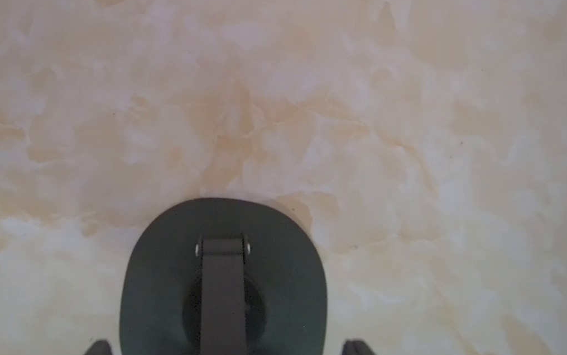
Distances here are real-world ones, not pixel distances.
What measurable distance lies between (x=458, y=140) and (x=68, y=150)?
6.75 inches

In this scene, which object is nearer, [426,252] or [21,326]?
[21,326]

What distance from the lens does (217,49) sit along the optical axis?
0.162 m

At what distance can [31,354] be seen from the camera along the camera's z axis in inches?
5.45

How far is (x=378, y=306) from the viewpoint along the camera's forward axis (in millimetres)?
169

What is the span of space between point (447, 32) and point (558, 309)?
4.82 inches

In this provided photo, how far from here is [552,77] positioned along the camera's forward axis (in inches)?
7.64

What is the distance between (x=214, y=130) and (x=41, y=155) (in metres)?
0.073

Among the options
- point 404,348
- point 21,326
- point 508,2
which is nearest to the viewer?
point 21,326

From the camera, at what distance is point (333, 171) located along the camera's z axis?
0.169 meters

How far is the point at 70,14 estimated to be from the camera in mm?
149

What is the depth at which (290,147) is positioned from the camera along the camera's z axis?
0.544 ft

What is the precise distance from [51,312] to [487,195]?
0.191 metres

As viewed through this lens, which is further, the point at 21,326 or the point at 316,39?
the point at 316,39

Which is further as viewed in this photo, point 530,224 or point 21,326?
point 530,224

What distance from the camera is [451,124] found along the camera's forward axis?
18.2 cm

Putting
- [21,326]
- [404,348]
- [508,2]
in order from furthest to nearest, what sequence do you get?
[508,2]
[404,348]
[21,326]

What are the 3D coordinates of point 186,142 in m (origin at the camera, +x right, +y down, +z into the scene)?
(-0.043, -0.014, 0.156)

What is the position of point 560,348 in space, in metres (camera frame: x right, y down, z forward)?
(0.114, 0.066, 0.184)

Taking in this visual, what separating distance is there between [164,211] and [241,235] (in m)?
0.034

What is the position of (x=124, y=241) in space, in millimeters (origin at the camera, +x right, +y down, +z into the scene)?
(-67, 25, 148)

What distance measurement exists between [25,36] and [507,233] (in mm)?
226

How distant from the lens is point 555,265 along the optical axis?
0.187 metres
